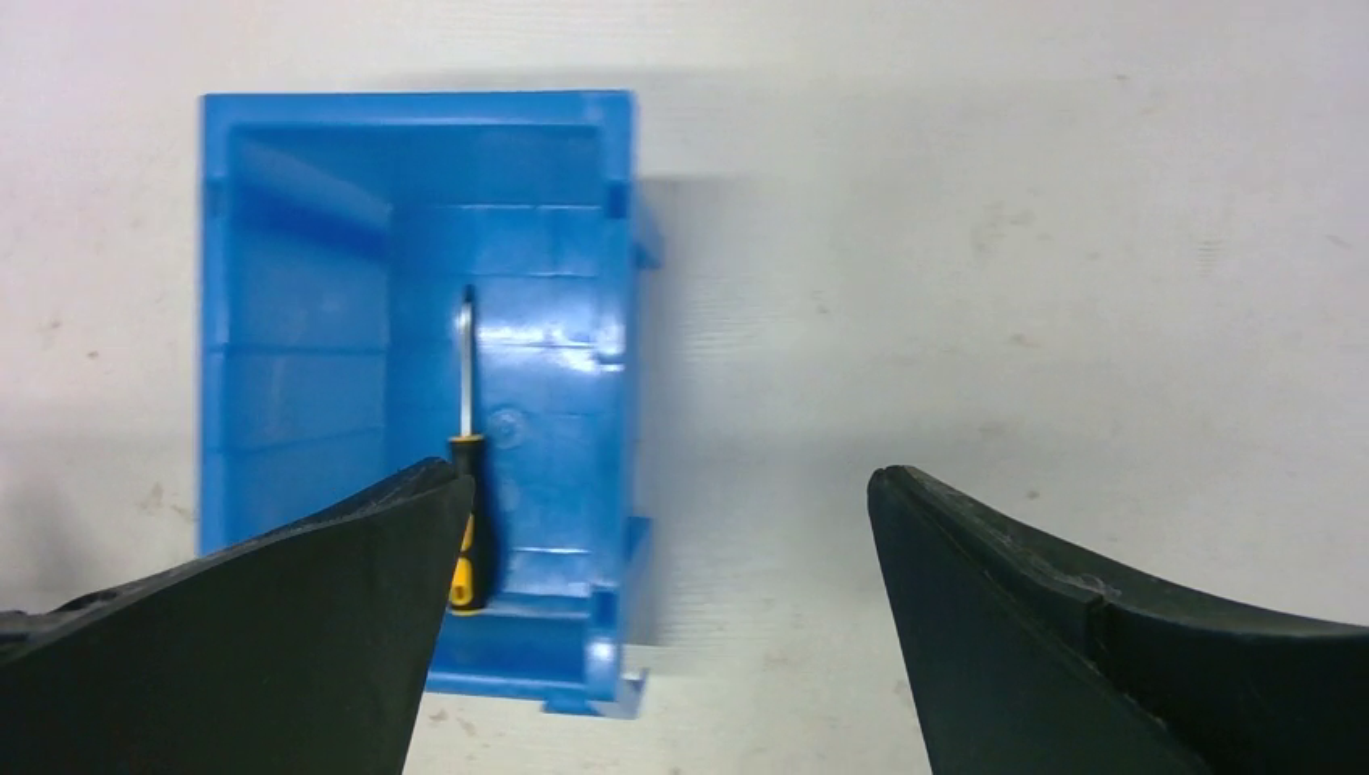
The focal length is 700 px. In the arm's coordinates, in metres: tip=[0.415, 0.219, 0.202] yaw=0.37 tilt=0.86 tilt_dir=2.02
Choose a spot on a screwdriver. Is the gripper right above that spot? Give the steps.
Screwdriver: at (468, 596)
Where the gripper would land: (708, 416)
Gap right in the image ≈ -0.111 m
Gap up in the image ≈ -0.084 m
Image right, in the arm's axes = (cos(yaw), sin(yaw)) = (cos(0.37), sin(0.37)) = (0.932, 0.362)
Image up, in the arm's axes = (-sin(yaw), cos(yaw)) = (-0.362, 0.932)
Move = gap right × image right + gap up × image up = -0.111 × (0.932, 0.362) + (-0.084) × (-0.362, 0.932) = (-0.073, -0.118) m
New position = tip + move = (0.415, 0.219) + (-0.073, -0.118) = (0.342, 0.101) m
Length of the move = √((-0.073)² + (-0.118)²) = 0.139 m
Lined up (within 0.02 m)? 0.139 ≥ 0.02, so no
